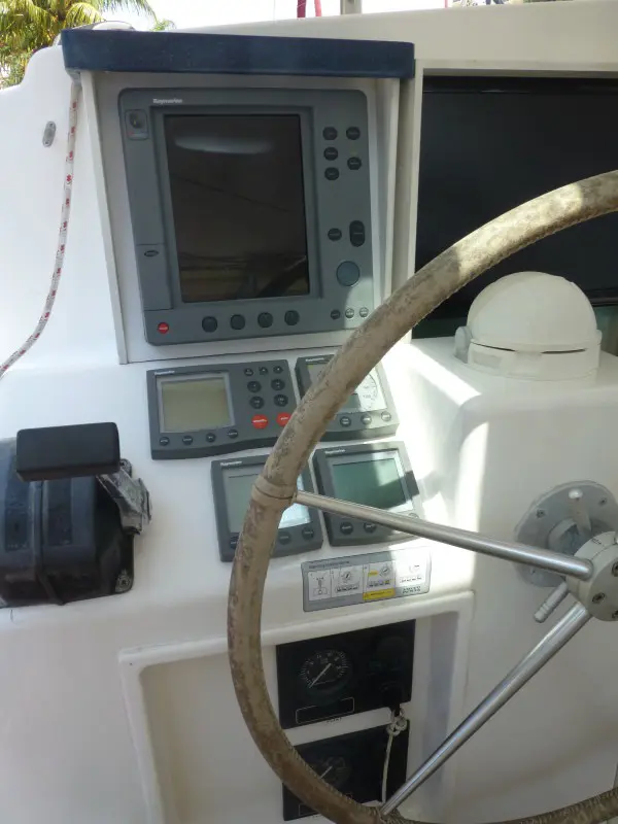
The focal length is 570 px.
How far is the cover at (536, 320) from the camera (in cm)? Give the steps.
Endpoints: (455, 333), (600, 333)
Actual size: about 18.2 cm
Size in pixels = 600 - 455 = 145 px
Distance from the camera = focal length * actual size / size in pixels = 570 * 18.2 / 145 = 71.5 cm
